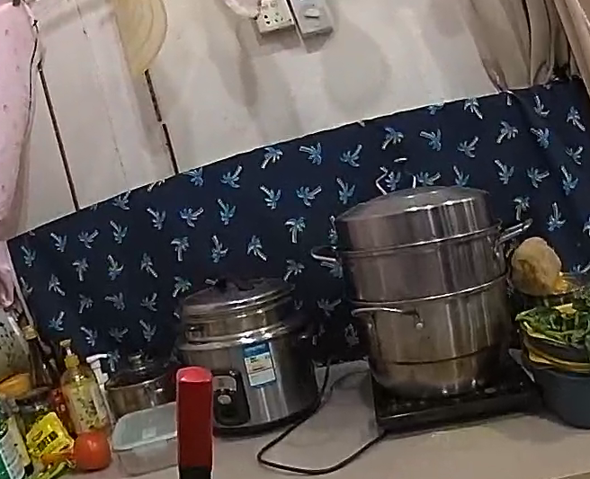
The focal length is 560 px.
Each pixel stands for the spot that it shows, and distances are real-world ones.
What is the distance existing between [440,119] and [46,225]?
37.70 inches

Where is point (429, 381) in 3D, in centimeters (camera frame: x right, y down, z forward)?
(22.4, 22.1, 87.5)

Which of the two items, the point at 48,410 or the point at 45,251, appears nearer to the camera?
the point at 48,410

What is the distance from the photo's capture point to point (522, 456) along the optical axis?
709mm

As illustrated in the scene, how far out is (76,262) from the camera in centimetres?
129.6

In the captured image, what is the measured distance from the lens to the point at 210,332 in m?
0.987

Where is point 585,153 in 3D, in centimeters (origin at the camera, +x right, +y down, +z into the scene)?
(62.9, -22.0, 109.3)

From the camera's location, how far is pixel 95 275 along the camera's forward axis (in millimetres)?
1296

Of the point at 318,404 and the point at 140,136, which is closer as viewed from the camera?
the point at 318,404

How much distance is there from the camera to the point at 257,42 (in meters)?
1.323

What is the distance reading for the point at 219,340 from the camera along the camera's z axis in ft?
3.207

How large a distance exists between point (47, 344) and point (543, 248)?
44.84 inches

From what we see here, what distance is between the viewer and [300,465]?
821mm

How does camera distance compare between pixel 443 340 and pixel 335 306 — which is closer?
pixel 443 340

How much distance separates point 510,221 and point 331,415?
57.7cm

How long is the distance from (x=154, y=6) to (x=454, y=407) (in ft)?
3.084

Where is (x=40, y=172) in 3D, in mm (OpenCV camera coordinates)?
(-665, -204, 1384)

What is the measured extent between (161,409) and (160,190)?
50.0cm

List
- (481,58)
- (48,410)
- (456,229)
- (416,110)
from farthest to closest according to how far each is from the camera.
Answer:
(481,58)
(416,110)
(48,410)
(456,229)

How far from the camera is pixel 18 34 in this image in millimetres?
1275

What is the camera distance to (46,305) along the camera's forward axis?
132.2 cm

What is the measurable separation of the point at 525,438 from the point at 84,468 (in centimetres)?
79.5

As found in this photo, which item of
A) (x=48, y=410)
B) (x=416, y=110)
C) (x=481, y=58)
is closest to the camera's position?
(x=48, y=410)
